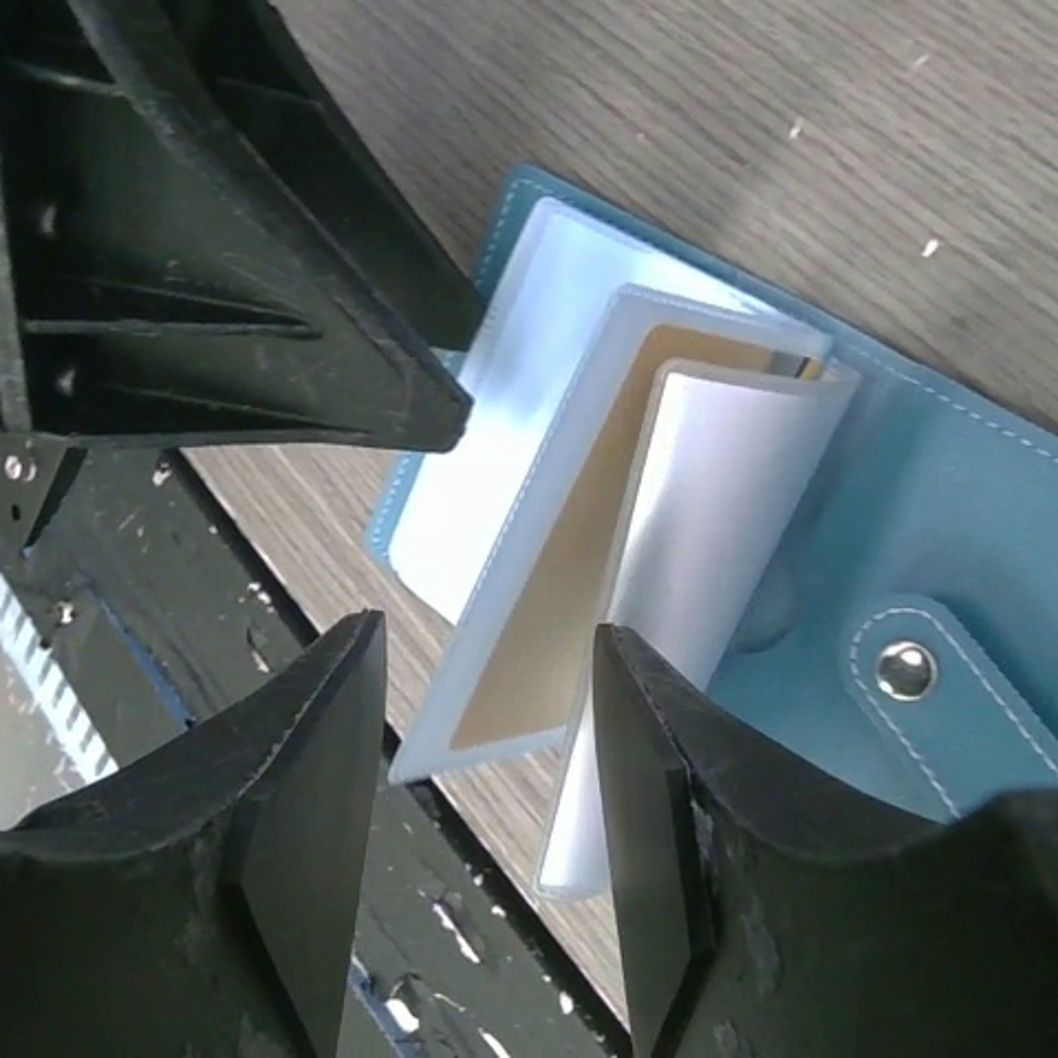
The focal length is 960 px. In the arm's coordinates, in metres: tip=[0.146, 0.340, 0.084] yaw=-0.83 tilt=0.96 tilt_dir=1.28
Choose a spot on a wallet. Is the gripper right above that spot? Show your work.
Wallet: at (924, 589)
Spot straight below the gripper: (515, 630)
Gap right in the picture ≈ 0.053 m
Gap up in the picture ≈ 0.007 m
Picture right, in the arm's axes = (cos(yaw), sin(yaw)) = (cos(-0.83), sin(-0.83)) = (0.675, -0.738)
Picture up, in the arm's axes = (-sin(yaw), cos(yaw)) = (0.738, 0.675)
Move = gap right · picture right + gap up · picture up = 0.053 · (0.675, -0.738) + 0.007 · (0.738, 0.675) = (0.041, -0.034) m
New position = tip + move = (0.146, 0.340) + (0.041, -0.034) = (0.187, 0.306) m
Distance to move = √(0.041² + (-0.034)²) = 0.053 m
Lined up (within 0.02 m)? 0.053 ≥ 0.02, so no
